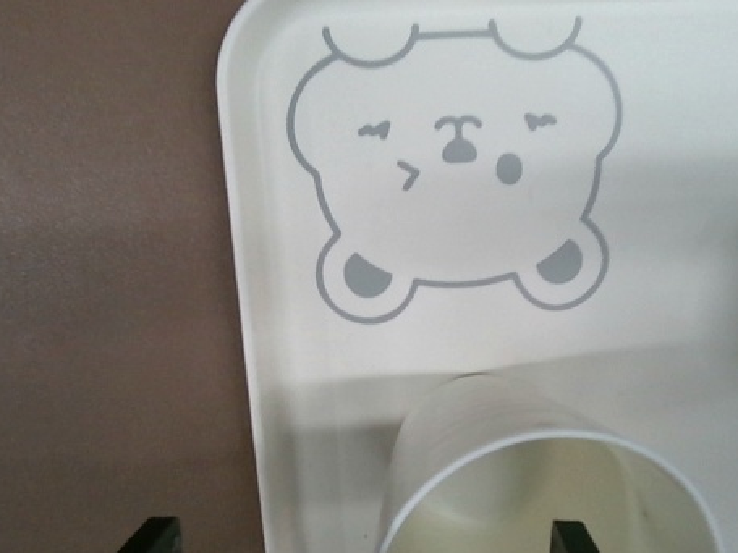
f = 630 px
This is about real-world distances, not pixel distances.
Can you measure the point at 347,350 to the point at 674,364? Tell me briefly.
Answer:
My estimate is 11.0 cm.
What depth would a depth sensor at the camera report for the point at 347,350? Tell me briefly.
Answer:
Roughly 20.3 cm.
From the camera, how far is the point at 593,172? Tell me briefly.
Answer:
The camera is 19.8 cm from the point at 593,172.
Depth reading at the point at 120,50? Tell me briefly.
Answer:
Maybe 19.6 cm.
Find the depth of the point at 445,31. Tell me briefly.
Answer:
The depth is 19.3 cm.
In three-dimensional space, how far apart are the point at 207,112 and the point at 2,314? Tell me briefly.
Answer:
It's about 9.2 cm.
